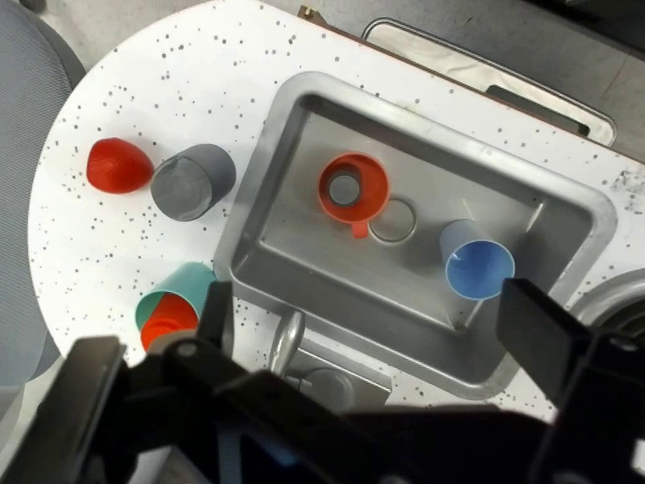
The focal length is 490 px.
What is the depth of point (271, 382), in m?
0.09
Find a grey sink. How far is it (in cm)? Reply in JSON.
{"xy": [311, 258], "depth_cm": 44.2}
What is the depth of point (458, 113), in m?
0.34
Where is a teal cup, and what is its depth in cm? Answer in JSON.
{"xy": [191, 278], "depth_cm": 37.4}
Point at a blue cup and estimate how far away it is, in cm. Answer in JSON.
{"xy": [479, 268], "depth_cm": 34.8}
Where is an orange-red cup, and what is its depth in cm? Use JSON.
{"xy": [377, 191], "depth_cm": 37.9}
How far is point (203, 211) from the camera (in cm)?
32.8
